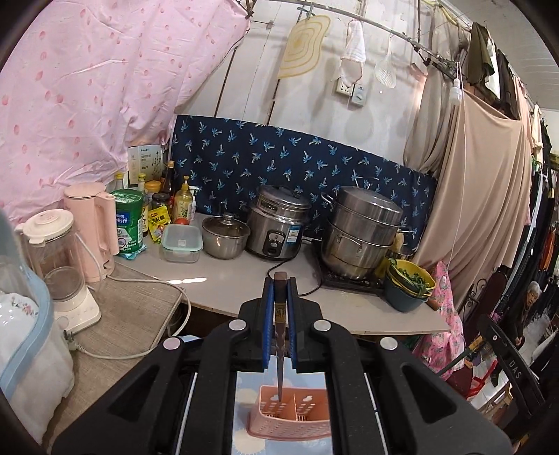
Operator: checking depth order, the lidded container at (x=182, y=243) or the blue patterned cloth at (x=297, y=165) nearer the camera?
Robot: The lidded container
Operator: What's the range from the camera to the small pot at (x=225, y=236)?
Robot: 74.2 centimeters
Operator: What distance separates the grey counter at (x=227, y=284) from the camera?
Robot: 65.6 centimeters
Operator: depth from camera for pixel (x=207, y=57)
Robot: 74.7 centimeters
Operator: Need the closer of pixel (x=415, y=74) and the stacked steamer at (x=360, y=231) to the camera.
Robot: The stacked steamer at (x=360, y=231)
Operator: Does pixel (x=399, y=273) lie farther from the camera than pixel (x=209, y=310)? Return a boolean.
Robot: True
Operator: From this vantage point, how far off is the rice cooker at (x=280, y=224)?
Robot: 79.3 centimeters
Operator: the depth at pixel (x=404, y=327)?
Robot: 63.0 centimeters
